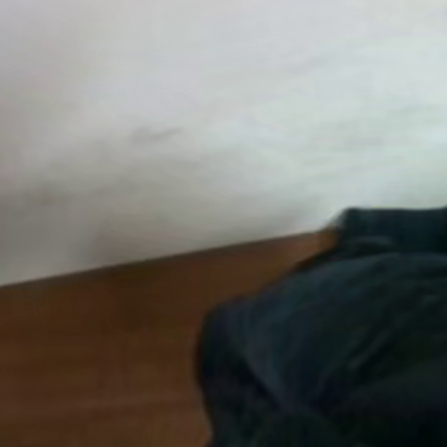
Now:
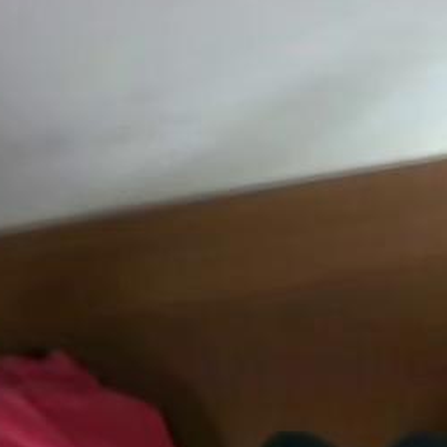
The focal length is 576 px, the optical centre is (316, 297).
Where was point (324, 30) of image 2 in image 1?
[413, 38]
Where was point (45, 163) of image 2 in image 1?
[37, 218]
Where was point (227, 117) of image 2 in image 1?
[270, 158]
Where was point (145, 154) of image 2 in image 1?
[165, 204]
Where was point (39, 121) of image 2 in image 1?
[19, 172]
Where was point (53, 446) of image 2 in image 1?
out of view
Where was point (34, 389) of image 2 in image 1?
out of view
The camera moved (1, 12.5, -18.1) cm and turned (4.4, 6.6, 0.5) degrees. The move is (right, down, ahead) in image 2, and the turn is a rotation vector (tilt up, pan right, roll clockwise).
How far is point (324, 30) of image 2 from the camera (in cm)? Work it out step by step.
Same point in image 1: (413, 38)
Lens distortion: small
With the camera's turn undone = (413, 38) rotated by (-4.4, -6.6, -0.5) degrees = (342, 92)
Parallax in y = 92 - 30 = 62 px
Pixels from centre = 92 - 297 = -205 px
Depth = (focal length × move down - pixels from centre × move ahead) / parallax = (576 × 12.5 - (-205) × (-18.1)) / 62 = (7200 - 3710.5) / 62 = 3489.5 / 62 = 56.3 cm
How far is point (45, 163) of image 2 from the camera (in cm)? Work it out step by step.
Same point in image 1: (37, 218)
Lens distortion: small
With the camera's turn undone = (37, 218) rotated by (-4.4, -6.6, -0.5) degrees = (-48, 262)
Parallax in y = 262 - 163 = 99 px
Pixels from centre = 262 - 297 = -35 px
Depth = (focal length × move down - pixels from centre × move ahead) / parallax = (576 × 12.5 - (-35) × (-18.1)) / 99 = (7200 - 633.5) / 99 = 6566.5 / 99 = 66.3 cm
